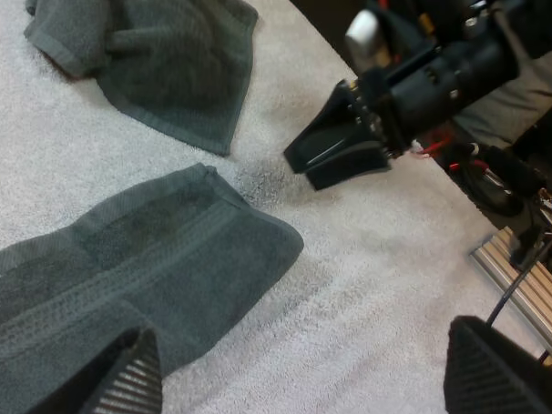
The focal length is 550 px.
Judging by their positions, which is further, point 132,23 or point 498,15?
point 132,23

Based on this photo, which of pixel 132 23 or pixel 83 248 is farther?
pixel 132 23

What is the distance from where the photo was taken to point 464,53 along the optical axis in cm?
41.5

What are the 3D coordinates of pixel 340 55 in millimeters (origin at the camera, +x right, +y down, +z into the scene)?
(88, -208, 767)

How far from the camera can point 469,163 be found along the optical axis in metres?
1.172

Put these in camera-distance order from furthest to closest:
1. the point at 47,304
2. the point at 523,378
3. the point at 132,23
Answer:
the point at 132,23, the point at 47,304, the point at 523,378

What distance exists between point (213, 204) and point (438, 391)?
254 millimetres

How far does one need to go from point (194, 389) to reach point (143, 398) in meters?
0.314

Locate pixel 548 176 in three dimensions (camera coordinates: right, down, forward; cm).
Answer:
(63.8, -7.2, 130.2)

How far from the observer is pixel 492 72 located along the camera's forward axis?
1.360ft

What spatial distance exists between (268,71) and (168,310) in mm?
354

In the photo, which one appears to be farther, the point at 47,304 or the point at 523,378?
the point at 47,304

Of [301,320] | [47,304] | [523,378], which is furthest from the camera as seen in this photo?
[301,320]

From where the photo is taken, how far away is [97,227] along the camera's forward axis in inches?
17.05

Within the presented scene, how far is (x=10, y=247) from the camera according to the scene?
1.296 ft

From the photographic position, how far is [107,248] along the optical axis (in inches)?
16.77

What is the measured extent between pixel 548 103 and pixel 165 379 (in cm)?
114.5

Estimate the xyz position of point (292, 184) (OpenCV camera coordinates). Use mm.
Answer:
(17, -23, 562)

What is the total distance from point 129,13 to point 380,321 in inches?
14.76

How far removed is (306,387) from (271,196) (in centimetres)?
18.9

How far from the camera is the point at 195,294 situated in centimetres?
42.4

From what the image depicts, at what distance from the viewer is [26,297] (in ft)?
1.238

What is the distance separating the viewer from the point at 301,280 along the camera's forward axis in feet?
1.609
